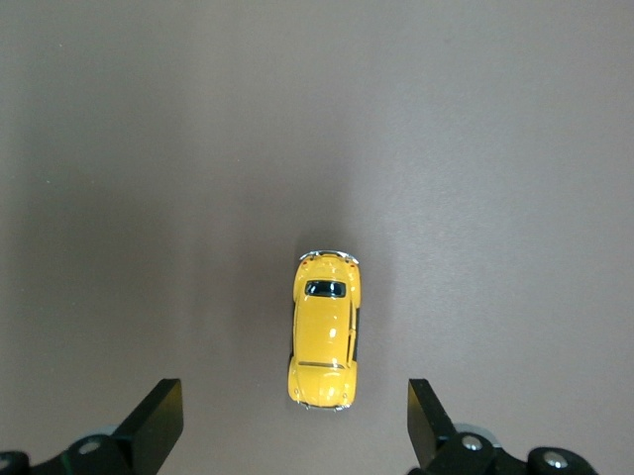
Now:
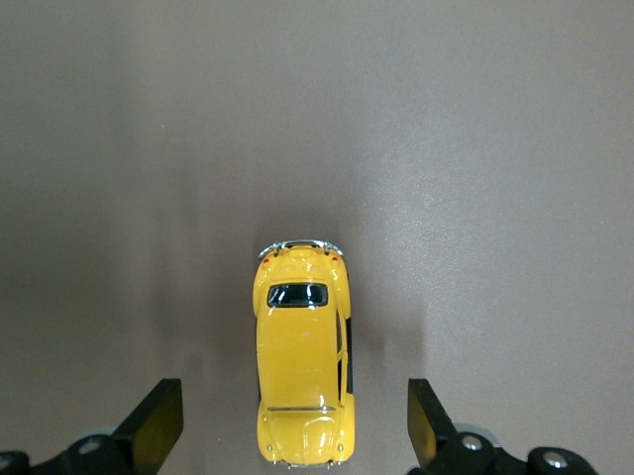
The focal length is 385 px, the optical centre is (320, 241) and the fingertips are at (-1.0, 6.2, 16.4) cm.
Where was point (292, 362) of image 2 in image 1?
[317, 334]
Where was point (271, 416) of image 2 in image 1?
[299, 368]
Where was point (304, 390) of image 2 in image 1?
[324, 353]
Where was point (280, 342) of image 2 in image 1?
[310, 321]
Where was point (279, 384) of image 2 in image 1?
[307, 349]
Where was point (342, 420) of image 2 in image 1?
[347, 376]
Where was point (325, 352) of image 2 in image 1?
[340, 330]
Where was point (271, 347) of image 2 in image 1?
[304, 324]
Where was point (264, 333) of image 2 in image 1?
[299, 314]
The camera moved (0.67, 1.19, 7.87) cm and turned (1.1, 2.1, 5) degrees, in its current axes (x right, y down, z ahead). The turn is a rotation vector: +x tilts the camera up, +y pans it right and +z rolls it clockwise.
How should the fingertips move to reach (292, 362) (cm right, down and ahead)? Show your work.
Match in image 1: (317, 334)
Lens distortion: small
With the camera's turn undone = (317, 334) rotated by (-1.1, -2.1, -5) degrees = (311, 342)
Disparity in y = 342 - 362 = -20 px
Pixels from centre = 342 - 241 = 101 px
Depth = (focal length * move down - pixels from centre * move ahead) / disparity = (385 * 1.19 - 101 * 7.87) / (-20) = (458.15 - 794.87) / (-20) = -336.72 / (-20) = 16.8 cm
Right of the camera = (x - centre x) * depth / focal length = (292 - 320) * 16.8 / 385 = -1.2 cm
Down from the camera = (y - centre y) * depth / focal length = (362 - 241) * 16.8 / 385 = 5.3 cm
From the fingertips = (right, down, depth) - fingertips = (-1.2, 5.3, 16.8) - (-1.0, 6.2, 16.4) = (-0.2, -0.9, 0.4) cm
Between the fingers? maybe
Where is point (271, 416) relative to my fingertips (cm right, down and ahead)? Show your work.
Match in image 1: (299, 368)
Lens distortion: small
With the camera's turn undone = (299, 368) rotated by (-1.1, -2.1, -5) degrees = (296, 379)
Disparity in y = 379 - 416 = -37 px
Pixels from centre = 379 - 241 = 138 px
Depth = (focal length * move down - pixels from centre * move ahead) / disparity = (385 * 1.19 - 138 * 7.87) / (-37) = (458.15 - 1086.06) / (-37) = -627.91 / (-37) = 17.0 cm
Right of the camera = (x - centre x) * depth / focal length = (271 - 320) * 17.0 / 385 = -2.2 cm
Down from the camera = (y - centre y) * depth / focal length = (416 - 241) * 17.0 / 385 = 7.7 cm
From the fingertips = (right, down, depth) - fingertips = (-2.2, 7.7, 17.0) - (-1.0, 6.2, 16.4) = (-1.2, 1.5, 0.6) cm
Between the fingers? maybe
